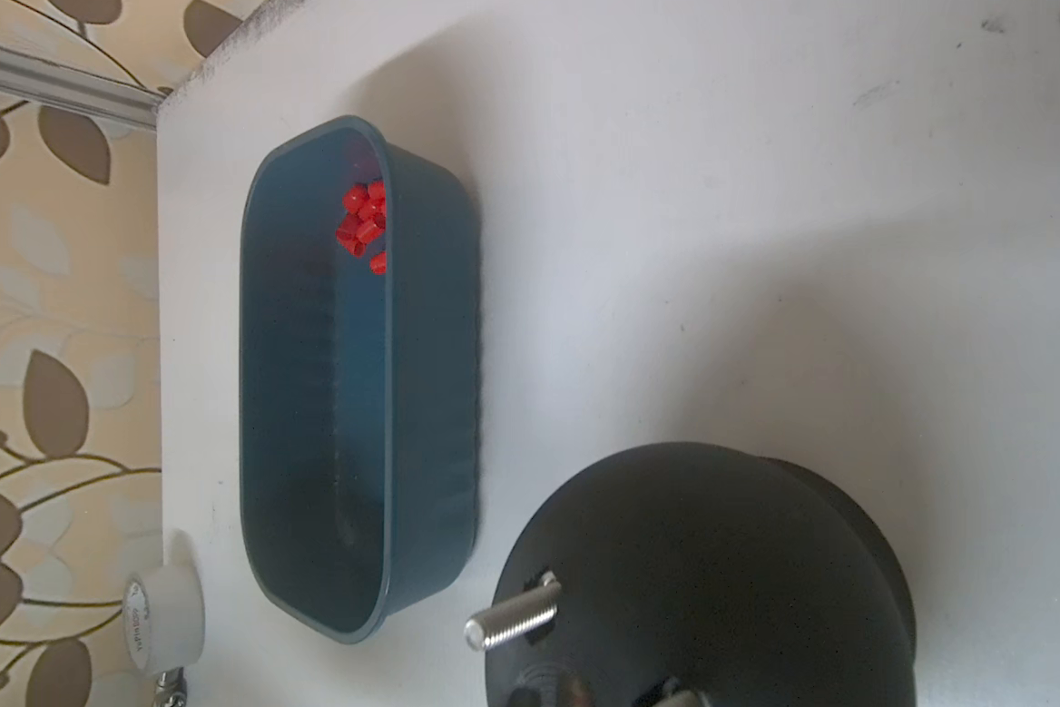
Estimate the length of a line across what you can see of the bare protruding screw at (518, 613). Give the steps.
Real span: about 2.6 cm
Opposite edges: (468, 643), (560, 589)
Apparent span = sqrt((560 - 468)^2 + (643 - 589)^2) = 107 px
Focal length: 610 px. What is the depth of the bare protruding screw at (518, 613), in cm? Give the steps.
Depth = focal length * real span / apparent span = 610 * 2.6 / 107 = 14.8 cm
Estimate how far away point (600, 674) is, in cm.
14.2
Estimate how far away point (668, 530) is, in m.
0.151
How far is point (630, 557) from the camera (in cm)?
15.0
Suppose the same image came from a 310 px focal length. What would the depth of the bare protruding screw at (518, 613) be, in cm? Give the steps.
Depth = focal length * real span / apparent span = 310 * 2.6 / 107 = 7.5 cm
